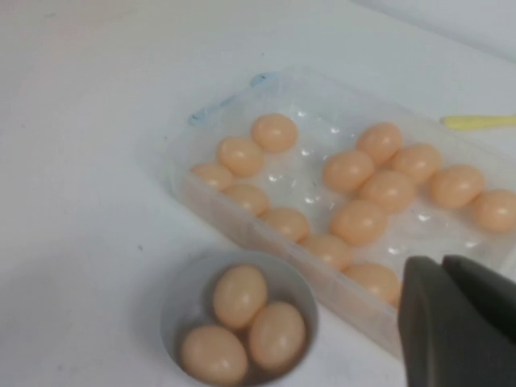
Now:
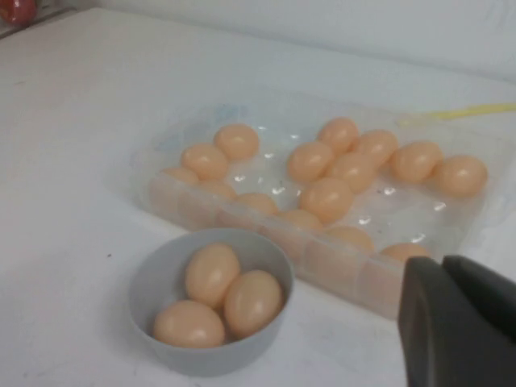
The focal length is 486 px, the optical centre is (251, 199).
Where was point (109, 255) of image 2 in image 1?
[140, 248]
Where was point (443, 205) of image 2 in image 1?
[476, 242]
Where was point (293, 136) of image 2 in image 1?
[333, 130]
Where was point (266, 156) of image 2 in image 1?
[303, 153]
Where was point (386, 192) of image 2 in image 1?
[421, 218]
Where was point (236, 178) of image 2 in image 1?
[270, 177]
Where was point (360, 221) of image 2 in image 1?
[390, 249]
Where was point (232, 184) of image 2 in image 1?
[266, 185]
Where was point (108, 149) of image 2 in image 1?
[143, 118]
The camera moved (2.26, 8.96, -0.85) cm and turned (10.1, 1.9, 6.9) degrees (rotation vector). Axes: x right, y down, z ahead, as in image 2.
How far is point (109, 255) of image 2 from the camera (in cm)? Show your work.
Match in image 1: (140, 248)
Lens distortion: small
With the camera's turn undone = (140, 248) rotated by (-10.1, -1.9, -6.9) degrees = (131, 352)
Parallax in y = 352 - 255 = 97 px
Pixels from centre = 352 - 199 = 153 px
Depth = (focal length * move down - pixels from centre * move ahead) / parallax = (486 * 8.96 - 153 * (-0.85)) / 97 = (4354.56 - (-130.05)) / 97 = 4484.61 / 97 = 46.2 cm
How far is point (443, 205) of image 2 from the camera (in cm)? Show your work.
Match in image 1: (476, 242)
Lens distortion: small
With the camera's turn undone = (476, 242) rotated by (-10.1, -1.9, -6.9) degrees = (471, 302)
Parallax in y = 302 - 205 = 97 px
Pixels from centre = 302 - 199 = 103 px
Depth = (focal length * move down - pixels from centre * move ahead) / parallax = (486 * 8.96 - 103 * (-0.85)) / 97 = (4354.56 - (-87.55)) / 97 = 4442.11 / 97 = 45.8 cm
